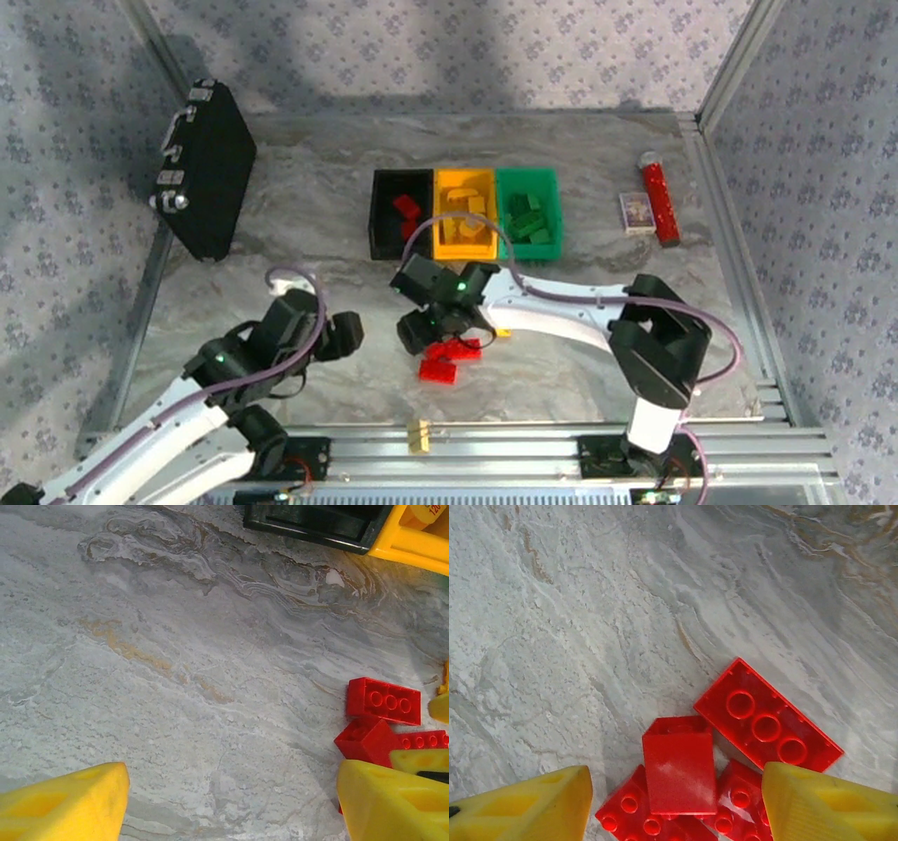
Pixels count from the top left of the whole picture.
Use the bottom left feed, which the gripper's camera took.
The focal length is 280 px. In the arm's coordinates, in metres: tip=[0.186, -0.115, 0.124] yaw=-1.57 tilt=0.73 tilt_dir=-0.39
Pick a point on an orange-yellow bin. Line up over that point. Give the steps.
Orange-yellow bin: pixel (414, 543)
Spot straight below the gripper: (181, 754)
Offset right in the image ≈ 0.201 m
Offset up in the image ≈ 0.186 m
Image right, in the arm's axes = (cos(yaw), sin(yaw)) = (cos(-1.57), sin(-1.57)) = (0.001, -1.000)
Image up, in the arm's axes = (-sin(yaw), cos(yaw)) = (1.000, 0.001)
Move = offset right × image right + offset up × image up = 0.201 × (0.001, -1.000) + 0.186 × (1.000, 0.001) = (0.186, -0.201) m
Goal = tip + move = (0.186, -0.115) + (0.186, -0.201) = (0.372, -0.316) m
Length of the move = √(0.186² + (-0.201)²) = 0.274 m
Lined up before moving (within 0.02 m)? 0.274 ≥ 0.02, so no
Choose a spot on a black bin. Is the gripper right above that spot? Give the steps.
Black bin: pixel (308, 522)
Spot straight below the gripper: (181, 754)
Offset right in the image ≈ 0.092 m
Offset up in the image ≈ 0.185 m
Image right, in the arm's axes = (cos(yaw), sin(yaw)) = (cos(-1.57), sin(-1.57)) = (0.001, -1.000)
Image up, in the arm's axes = (-sin(yaw), cos(yaw)) = (1.000, 0.001)
Move = offset right × image right + offset up × image up = 0.092 × (0.001, -1.000) + 0.185 × (1.000, 0.001) = (0.185, -0.092) m
Goal = tip + move = (0.186, -0.115) + (0.185, -0.092) = (0.371, -0.207) m
Length of the move = √(0.185² + (-0.092)²) = 0.207 m
Lined up (within 0.02 m)? 0.207 ≥ 0.02, so no
